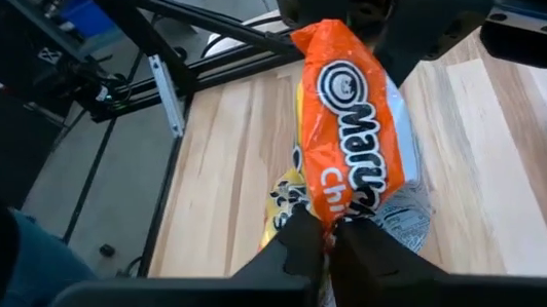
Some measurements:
| point (439, 197) camera depth | 35.9 centimetres |
| distance from camera to point (525, 234) | 30.4 centimetres |
| point (275, 180) z distance from camera | 47.4 centimetres |
| depth to point (303, 271) | 6.0 centimetres |
